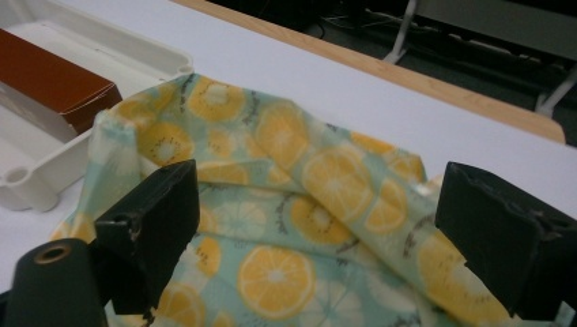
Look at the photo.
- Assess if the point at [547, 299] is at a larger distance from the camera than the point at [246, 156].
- no
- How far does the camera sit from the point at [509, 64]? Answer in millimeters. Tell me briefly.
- Depth: 1626mm.
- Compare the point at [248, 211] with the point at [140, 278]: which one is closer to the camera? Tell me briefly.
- Should be the point at [140, 278].
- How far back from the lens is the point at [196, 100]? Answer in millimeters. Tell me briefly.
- Approximately 226mm.
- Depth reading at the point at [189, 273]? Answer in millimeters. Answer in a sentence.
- It's about 201mm away.
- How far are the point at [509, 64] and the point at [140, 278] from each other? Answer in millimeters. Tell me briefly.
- About 2086mm.
